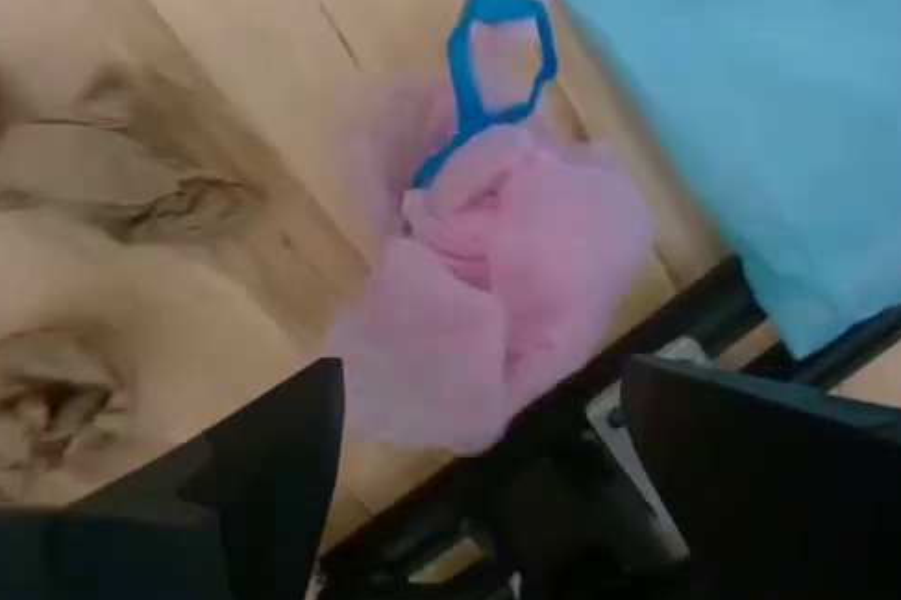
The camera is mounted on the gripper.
**Question:** How far do the fingertips need to slide left or right to match up with the pink bag at (511, 232)?
**Answer:** Just about 1.7 cm right.

**Question:** How far past the fingertips, in the pointing direction, is the pink bag at (511, 232)?
**Answer:** 9.2 cm in the pointing direction.

